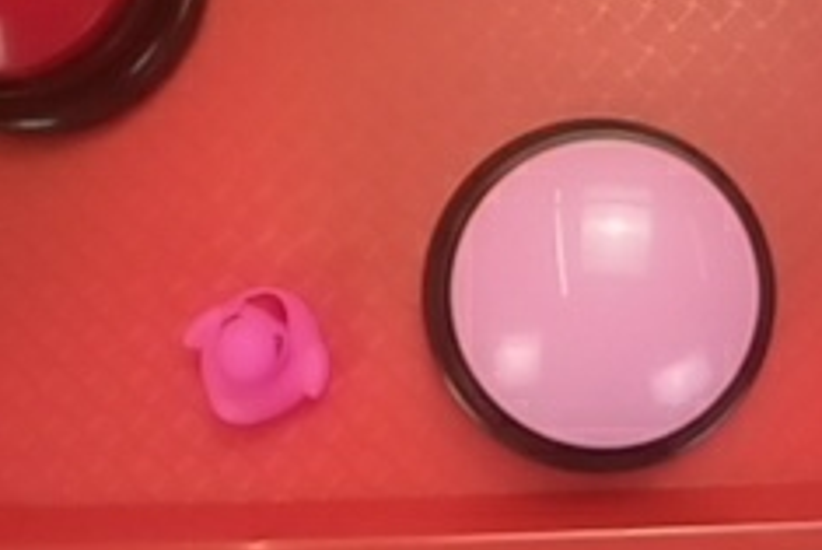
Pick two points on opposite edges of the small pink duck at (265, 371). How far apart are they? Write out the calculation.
True size ≈ 3.1 cm
Opposite edges: (237, 300), (283, 414)
Size in pixels = √((283 - 237)² + (414 - 300)²) = 123 px
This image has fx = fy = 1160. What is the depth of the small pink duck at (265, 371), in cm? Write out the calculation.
Distance = focal length · true size / size in pixels = 1160 · 3.1 / 123 = 29.2 cm
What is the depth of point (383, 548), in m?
0.289
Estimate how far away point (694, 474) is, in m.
0.301
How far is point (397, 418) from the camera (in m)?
0.302
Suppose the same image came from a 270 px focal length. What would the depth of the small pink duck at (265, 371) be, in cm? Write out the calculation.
Distance = focal length · true size / size in pixels = 270 · 3.1 / 123 = 6.8 cm
